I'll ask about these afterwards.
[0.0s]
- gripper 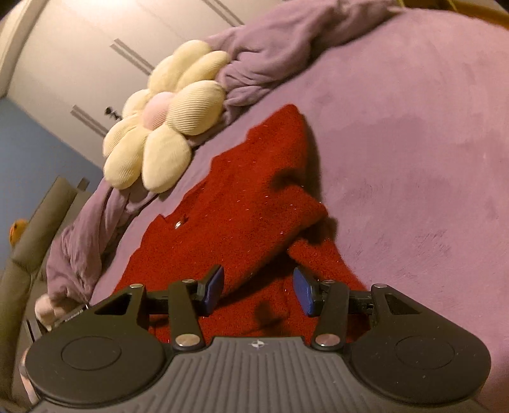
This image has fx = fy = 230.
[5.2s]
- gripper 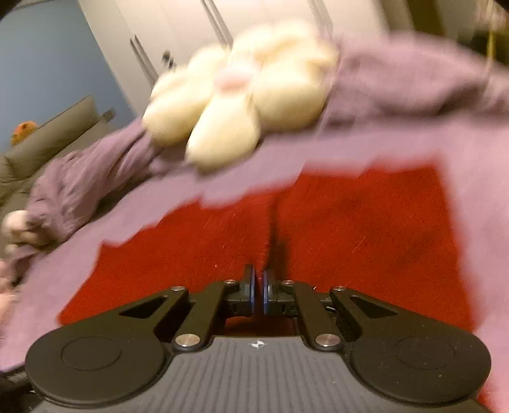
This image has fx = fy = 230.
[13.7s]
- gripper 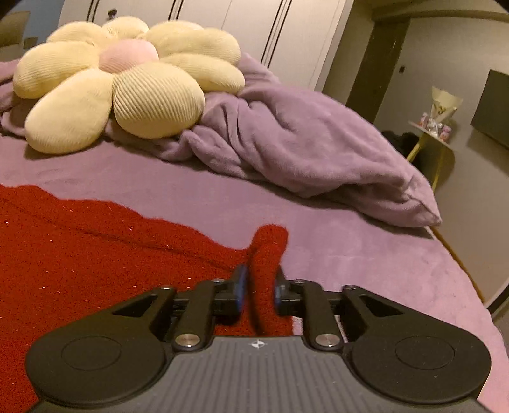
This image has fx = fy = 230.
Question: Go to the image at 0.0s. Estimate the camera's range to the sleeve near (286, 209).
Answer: 0.18 m, roughly.

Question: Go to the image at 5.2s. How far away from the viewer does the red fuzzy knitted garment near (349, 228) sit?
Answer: I'd say 0.21 m.

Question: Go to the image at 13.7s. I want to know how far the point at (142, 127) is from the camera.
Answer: 0.31 m or so.

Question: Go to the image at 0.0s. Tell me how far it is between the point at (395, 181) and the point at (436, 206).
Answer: Around 0.04 m, point to point.

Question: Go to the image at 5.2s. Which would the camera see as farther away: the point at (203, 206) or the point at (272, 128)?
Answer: I'd go with the point at (272, 128).

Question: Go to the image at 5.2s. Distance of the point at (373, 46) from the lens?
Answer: That's 0.39 m.

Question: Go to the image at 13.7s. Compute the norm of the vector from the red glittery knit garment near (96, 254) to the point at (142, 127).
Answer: Close to 0.24 m.

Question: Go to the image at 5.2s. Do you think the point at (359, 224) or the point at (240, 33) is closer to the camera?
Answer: The point at (359, 224), I think.

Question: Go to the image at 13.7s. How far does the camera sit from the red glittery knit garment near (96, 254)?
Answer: Close to 0.14 m.

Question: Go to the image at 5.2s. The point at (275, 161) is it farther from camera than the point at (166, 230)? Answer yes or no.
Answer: yes

